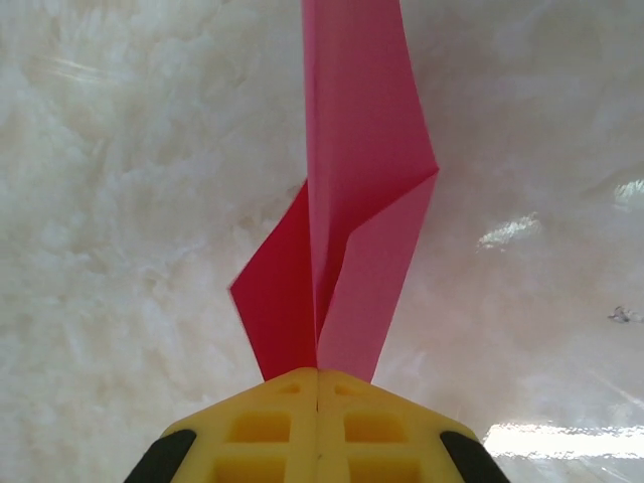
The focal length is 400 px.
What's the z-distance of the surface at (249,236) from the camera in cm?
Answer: about 21.6 centimeters
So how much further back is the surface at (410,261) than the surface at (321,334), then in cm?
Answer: about 6.4 centimeters
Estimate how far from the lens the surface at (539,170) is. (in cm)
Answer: about 14.3 centimeters
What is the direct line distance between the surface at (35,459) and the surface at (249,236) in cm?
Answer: about 36.4 centimeters
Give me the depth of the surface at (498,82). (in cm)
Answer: about 14.7 centimeters
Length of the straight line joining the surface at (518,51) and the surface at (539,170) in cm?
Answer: about 4.4 centimeters
